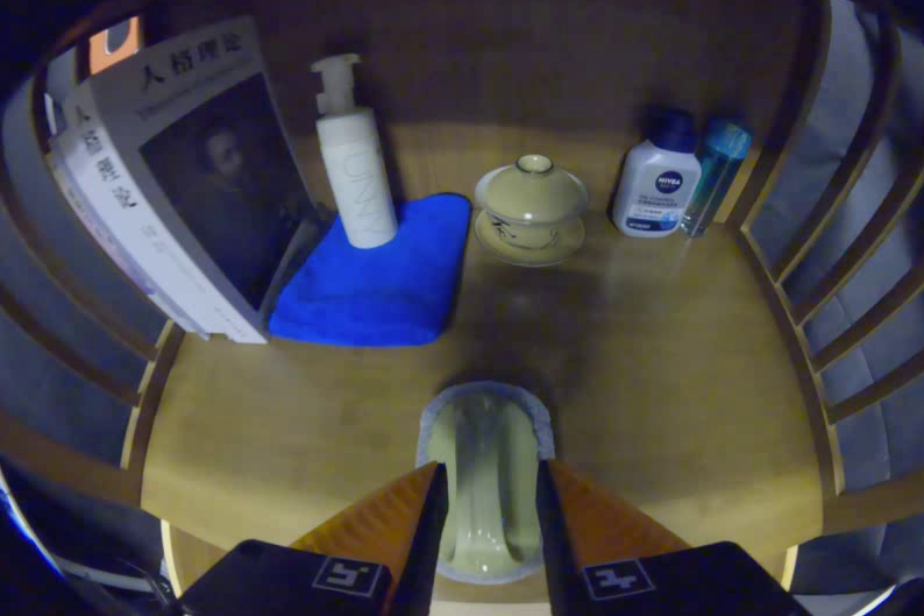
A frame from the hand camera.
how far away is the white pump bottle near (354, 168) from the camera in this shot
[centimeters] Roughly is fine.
23 centimeters
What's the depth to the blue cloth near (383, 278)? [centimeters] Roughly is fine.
25 centimeters
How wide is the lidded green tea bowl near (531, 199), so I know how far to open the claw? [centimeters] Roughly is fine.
8 centimeters
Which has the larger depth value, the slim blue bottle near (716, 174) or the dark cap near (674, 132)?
the slim blue bottle
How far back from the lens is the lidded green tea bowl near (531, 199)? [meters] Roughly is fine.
0.24 meters
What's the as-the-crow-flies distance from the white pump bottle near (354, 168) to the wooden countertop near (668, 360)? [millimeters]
267 millimeters
